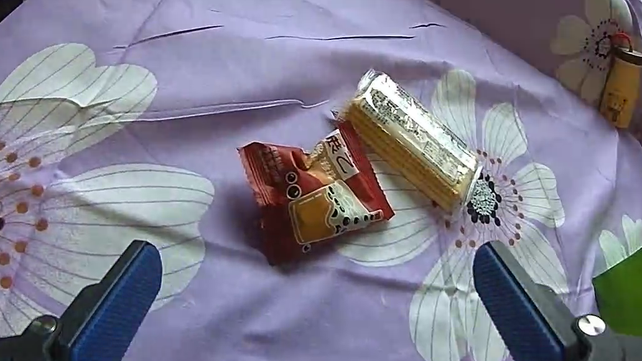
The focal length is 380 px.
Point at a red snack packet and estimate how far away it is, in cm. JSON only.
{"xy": [317, 197], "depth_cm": 18.9}
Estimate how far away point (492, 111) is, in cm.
35.2
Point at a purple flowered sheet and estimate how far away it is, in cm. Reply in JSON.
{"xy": [209, 28], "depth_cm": 24.3}
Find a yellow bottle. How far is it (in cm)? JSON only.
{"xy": [619, 84], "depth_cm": 52.0}
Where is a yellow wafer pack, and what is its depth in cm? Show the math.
Location: (412, 140)
Endpoints: (356, 91), (472, 193)
Span in the image = √((472 − 356)² + (193 − 91)²) = 154 px
Real span ≈ 10.7 cm
Distance from the camera = focal length × real span / span in the image = 380 × 10.7 / 154 = 26.4 cm
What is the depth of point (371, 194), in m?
0.215
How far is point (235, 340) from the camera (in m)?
0.148
